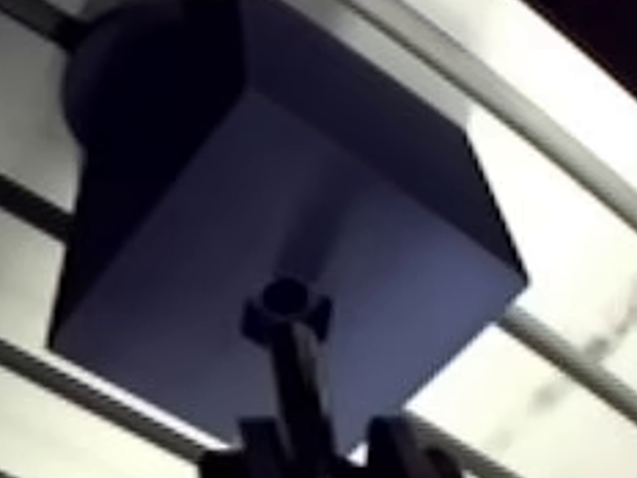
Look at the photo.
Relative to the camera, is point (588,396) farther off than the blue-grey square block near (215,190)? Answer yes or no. yes
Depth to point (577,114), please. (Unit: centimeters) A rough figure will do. about 28 cm
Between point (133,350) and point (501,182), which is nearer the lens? point (133,350)
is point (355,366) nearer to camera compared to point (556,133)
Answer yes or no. yes
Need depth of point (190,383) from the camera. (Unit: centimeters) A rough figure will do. about 23 cm
